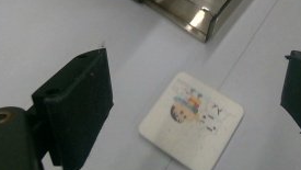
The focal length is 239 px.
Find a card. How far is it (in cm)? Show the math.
Location: (192, 122)
Endpoints: (158, 99), (226, 144)
Size in the image = √((226 − 158)² + (144 − 99)²) = 82 px
Physical size ≈ 5.8 cm
Depth = focal length × physical size ÷ size in the image = 239 × 5.8 ÷ 82 = 16.9 cm
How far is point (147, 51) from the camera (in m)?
0.196
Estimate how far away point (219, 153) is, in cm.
16.1
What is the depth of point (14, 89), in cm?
18.2
